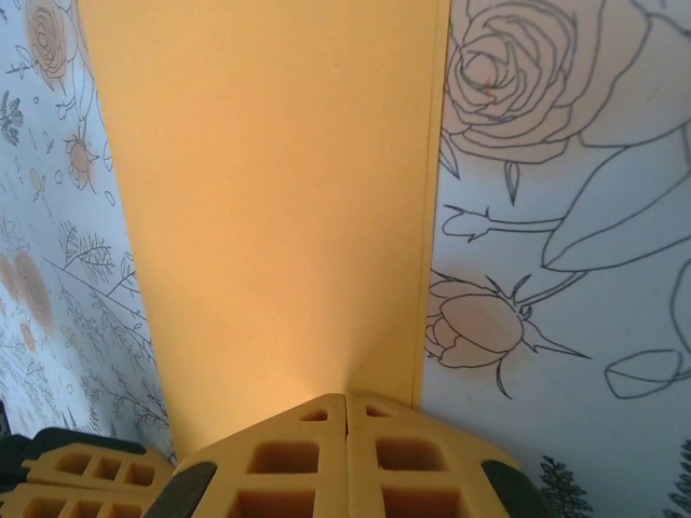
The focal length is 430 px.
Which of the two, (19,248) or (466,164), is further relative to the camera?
(19,248)

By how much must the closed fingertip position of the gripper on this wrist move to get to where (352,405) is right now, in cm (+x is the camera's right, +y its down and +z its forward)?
(0.1, -0.5, -1.0)

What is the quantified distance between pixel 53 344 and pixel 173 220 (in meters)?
0.17

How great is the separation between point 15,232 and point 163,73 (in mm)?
171

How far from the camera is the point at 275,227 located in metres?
0.09

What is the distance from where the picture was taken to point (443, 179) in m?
0.07

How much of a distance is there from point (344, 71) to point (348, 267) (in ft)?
0.11

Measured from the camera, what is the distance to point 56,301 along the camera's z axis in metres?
0.20

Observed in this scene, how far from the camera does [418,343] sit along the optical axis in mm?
77

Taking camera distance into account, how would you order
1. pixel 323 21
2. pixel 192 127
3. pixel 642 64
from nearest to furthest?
pixel 642 64 < pixel 323 21 < pixel 192 127

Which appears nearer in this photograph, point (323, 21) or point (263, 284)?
point (323, 21)

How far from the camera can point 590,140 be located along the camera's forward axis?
5.2 cm

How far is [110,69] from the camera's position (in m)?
0.11

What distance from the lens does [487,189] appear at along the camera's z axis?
0.06 metres

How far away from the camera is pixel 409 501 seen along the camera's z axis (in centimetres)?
6.0

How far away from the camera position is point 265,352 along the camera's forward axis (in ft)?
0.35

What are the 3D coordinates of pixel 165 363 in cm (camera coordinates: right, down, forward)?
(-6.2, 3.6, 14.5)

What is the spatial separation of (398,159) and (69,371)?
0.23 meters

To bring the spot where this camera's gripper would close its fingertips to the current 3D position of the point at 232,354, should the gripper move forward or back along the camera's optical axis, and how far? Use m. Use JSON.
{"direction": "forward", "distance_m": 0.023}

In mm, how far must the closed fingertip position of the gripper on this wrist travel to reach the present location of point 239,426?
48

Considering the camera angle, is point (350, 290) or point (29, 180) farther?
point (29, 180)

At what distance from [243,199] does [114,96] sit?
5.7cm

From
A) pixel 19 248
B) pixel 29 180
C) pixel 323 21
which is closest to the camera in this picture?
pixel 323 21

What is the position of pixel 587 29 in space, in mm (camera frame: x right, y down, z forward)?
(28, -27, 49)

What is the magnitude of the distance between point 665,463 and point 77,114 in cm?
16.8

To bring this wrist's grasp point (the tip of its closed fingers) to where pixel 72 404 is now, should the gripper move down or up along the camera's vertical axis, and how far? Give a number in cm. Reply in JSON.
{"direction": "down", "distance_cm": 4.9}

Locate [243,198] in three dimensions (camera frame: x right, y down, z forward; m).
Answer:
(-0.023, -0.013, 0.094)
